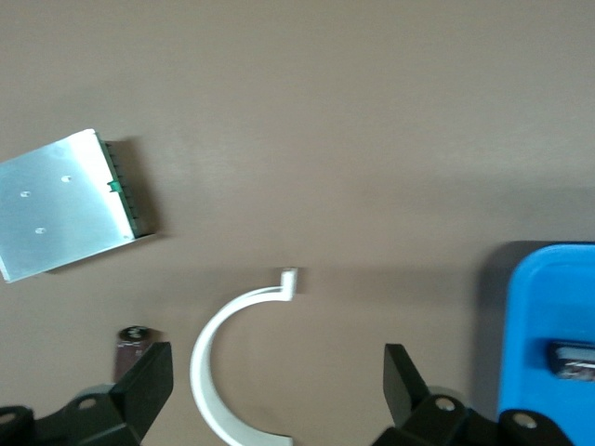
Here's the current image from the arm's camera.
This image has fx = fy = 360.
Q: Which of the white curved clip or the dark brown cylindrical electrolytic capacitor at pixel (137, 338) survives longer if the picture is cropped upward from its bottom?
A: the dark brown cylindrical electrolytic capacitor
Q: Suppose the image is rotated 180 degrees. Which of the white curved clip or the dark brown cylindrical electrolytic capacitor at pixel (137, 338) would end up nearer the top edge?
A: the white curved clip
Q: Suppose the gripper grabbed at its current spot and missed the white curved clip; from the camera's view, was the white curved clip to the left or right of the miss?
A: left
Q: Tracing a straight line with your finger from the small dark cylindrical capacitor at pixel (571, 360) toward the white curved clip, do you move right or left?
A: left
Q: From the camera's view, to catch the small dark cylindrical capacitor at pixel (571, 360) before it topples sideways into the dark brown cylindrical electrolytic capacitor at pixel (137, 338), put the support on its left or right side?
A: left
